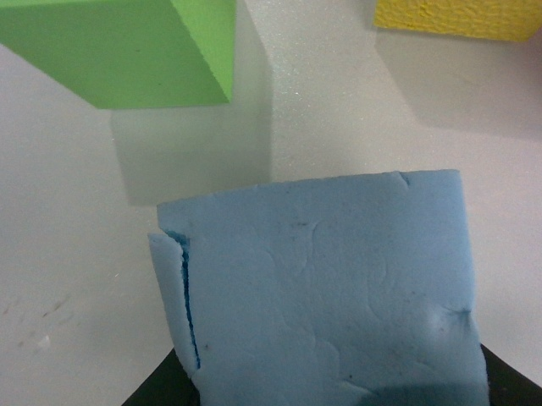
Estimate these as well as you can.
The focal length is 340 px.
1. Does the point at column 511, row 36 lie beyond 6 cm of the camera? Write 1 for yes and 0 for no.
1
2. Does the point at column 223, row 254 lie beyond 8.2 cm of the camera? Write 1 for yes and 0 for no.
0
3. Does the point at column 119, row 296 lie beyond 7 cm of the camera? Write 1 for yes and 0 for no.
1
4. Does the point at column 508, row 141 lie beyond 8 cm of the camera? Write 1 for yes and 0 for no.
1
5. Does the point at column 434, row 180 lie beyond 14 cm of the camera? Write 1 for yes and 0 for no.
0
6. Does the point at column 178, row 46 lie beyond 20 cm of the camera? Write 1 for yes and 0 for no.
0
